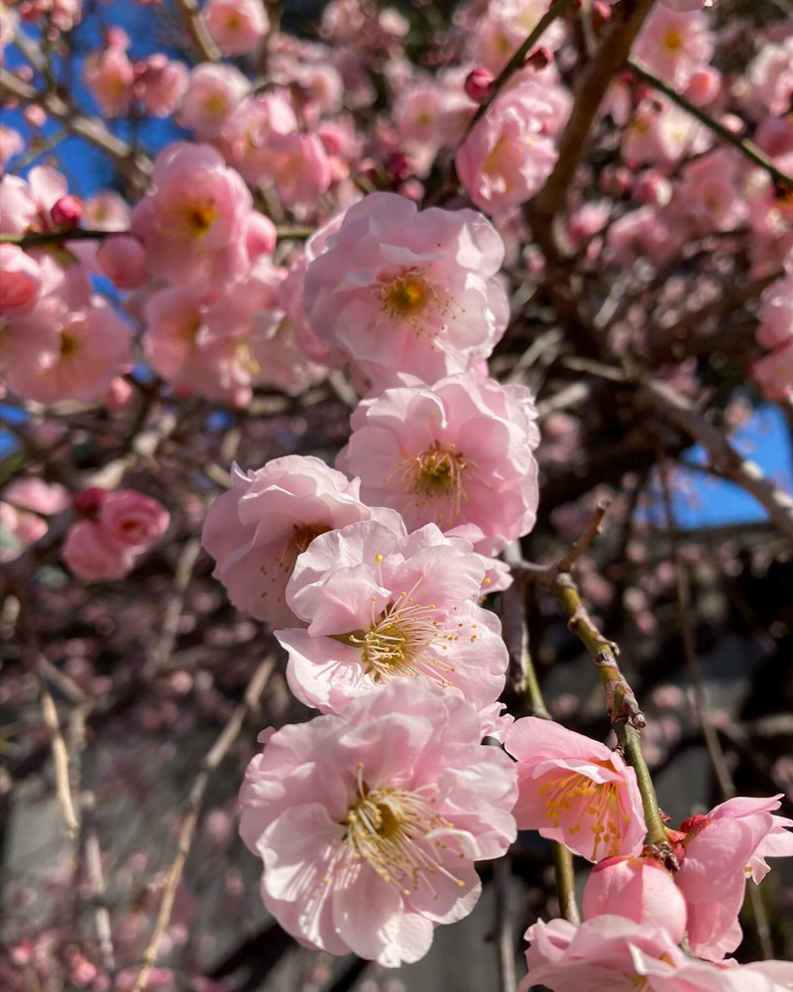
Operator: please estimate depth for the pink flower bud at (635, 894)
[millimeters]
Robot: Roughly 99 mm
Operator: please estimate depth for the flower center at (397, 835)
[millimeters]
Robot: Roughly 114 mm
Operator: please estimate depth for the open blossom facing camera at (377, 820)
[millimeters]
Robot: Roughly 114 mm
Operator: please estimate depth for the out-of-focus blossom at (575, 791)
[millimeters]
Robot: Roughly 123 mm
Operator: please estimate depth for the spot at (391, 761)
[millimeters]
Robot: Roughly 108 mm
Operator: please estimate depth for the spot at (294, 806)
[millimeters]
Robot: Roughly 108 mm
